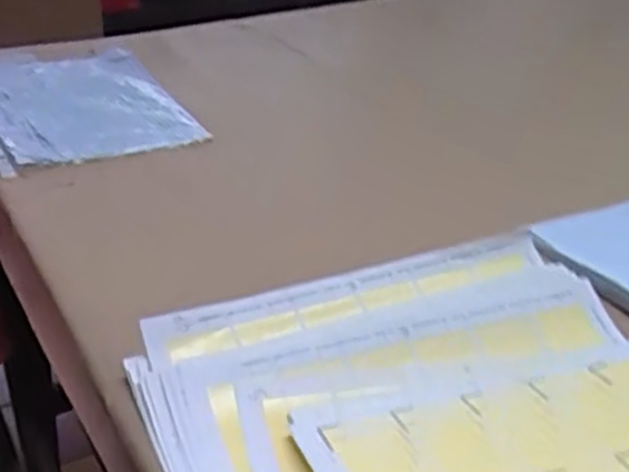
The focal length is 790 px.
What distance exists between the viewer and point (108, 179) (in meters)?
0.76

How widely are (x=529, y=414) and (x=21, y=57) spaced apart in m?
0.78

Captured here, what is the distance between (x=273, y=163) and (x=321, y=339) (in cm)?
62.1

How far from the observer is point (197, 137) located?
0.84m

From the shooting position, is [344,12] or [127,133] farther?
[344,12]

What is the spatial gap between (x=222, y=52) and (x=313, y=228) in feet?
0.93

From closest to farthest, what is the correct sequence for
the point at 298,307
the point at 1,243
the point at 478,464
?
1. the point at 478,464
2. the point at 298,307
3. the point at 1,243

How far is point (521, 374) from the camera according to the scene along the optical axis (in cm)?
53.3

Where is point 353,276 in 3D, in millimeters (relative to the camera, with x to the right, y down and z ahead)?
(28, 30, 582)

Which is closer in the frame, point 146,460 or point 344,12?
point 146,460

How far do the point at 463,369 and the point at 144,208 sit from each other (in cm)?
35.3

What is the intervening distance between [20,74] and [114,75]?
0.12 m

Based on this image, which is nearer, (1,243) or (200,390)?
(200,390)

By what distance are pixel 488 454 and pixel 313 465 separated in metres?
0.10

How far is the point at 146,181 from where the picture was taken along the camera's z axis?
77.8 cm

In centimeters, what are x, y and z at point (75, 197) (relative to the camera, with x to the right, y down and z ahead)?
(-22.1, -3.6, 72.7)

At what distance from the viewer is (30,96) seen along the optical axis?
2.936 ft

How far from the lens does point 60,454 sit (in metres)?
1.22

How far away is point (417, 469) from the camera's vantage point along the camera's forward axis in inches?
17.39

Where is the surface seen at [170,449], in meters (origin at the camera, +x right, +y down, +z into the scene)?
(-0.087, 0.129, 0.478)

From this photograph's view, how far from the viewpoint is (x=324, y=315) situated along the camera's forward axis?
55.8 centimetres

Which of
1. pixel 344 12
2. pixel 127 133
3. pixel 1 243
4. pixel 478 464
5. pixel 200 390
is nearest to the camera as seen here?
pixel 478 464

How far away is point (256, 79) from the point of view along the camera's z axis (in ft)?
3.62
